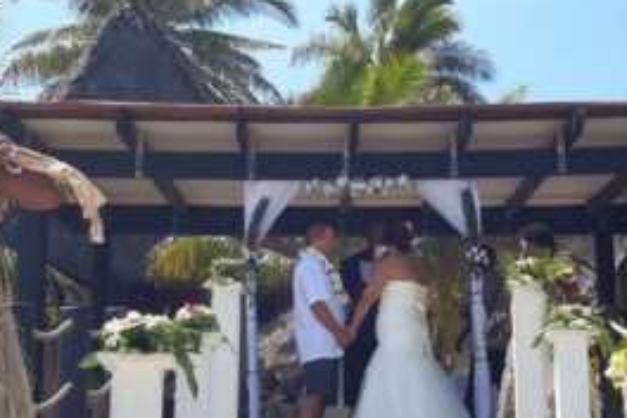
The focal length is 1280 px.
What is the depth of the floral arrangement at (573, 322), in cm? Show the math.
Edges: (543, 333), (612, 332)
True size ≈ 31.0 cm
Size in pixels = √((612 − 543)² + (333 − 332)²) = 69 px
Depth = focal length × true size / size in pixels = 1280 × 31.0 / 69 = 575.1 cm
